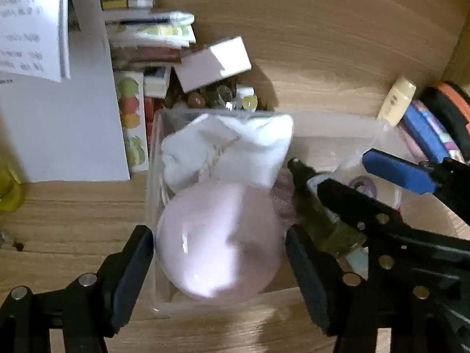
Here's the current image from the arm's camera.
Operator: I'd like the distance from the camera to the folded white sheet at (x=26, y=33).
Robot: Around 9cm.
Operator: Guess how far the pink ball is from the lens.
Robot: Close to 9cm.
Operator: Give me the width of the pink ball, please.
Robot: The pink ball: about 5cm.
